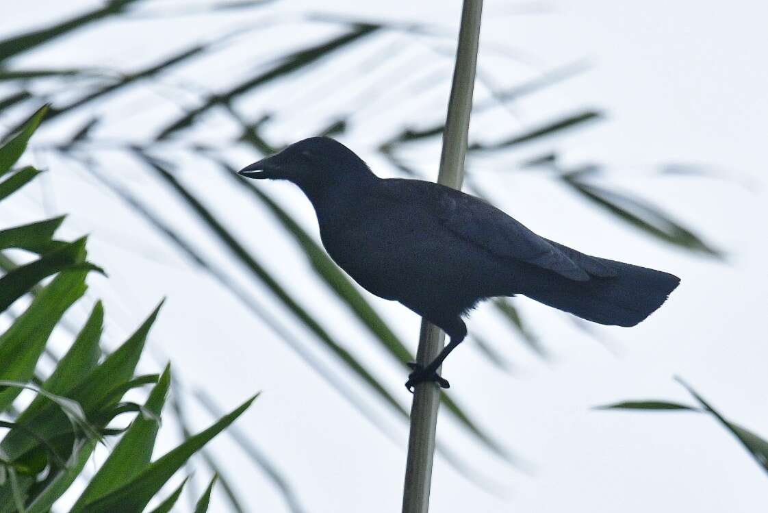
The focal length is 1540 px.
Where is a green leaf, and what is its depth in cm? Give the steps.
Pixel: (271, 74)
Edges: (156, 138), (377, 25)
Size in the image = sqrt((377 - 156)^2 + (138 - 25)^2) = 248 px
Real size ≈ 20.0 cm
Distance = focal length * real size / size in the image = 1540 * 20.0 / 248 = 124.2 cm
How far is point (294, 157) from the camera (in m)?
1.189
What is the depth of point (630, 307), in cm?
109.6
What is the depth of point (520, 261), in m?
1.134
